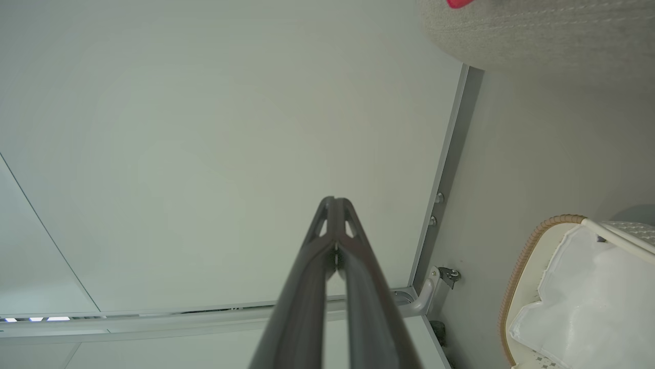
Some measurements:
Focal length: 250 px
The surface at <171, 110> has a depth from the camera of 58.6 centimetres.
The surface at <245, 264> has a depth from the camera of 83.8 centimetres.
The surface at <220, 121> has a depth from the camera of 61.3 centimetres.
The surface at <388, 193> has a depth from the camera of 77.4 centimetres.
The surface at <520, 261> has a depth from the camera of 38.4 centimetres.
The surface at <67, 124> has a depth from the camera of 56.7 centimetres.
